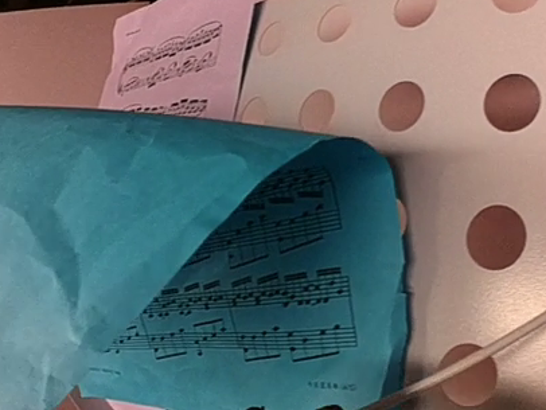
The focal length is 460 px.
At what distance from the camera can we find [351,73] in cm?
18.5

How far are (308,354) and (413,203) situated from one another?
0.07m

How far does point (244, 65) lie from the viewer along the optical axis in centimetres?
24.1

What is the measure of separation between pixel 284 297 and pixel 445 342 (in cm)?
6.0

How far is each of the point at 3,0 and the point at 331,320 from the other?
434.7 cm

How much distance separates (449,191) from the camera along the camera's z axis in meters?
0.14

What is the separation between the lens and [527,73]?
12.9 cm

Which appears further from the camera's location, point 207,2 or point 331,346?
point 207,2

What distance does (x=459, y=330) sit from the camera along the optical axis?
132mm

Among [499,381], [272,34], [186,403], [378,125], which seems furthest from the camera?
[272,34]

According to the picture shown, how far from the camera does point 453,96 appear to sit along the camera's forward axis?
0.15m

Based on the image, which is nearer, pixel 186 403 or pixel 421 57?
pixel 421 57

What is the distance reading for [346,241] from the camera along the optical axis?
15.6cm

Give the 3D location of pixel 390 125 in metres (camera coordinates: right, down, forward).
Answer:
(0.044, -0.030, 0.166)

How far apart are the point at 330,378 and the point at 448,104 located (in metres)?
0.10

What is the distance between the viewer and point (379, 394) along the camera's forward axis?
0.469 ft

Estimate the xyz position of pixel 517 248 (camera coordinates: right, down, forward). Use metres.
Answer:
(0.072, 0.013, 0.123)

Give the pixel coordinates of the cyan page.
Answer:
(264, 297)
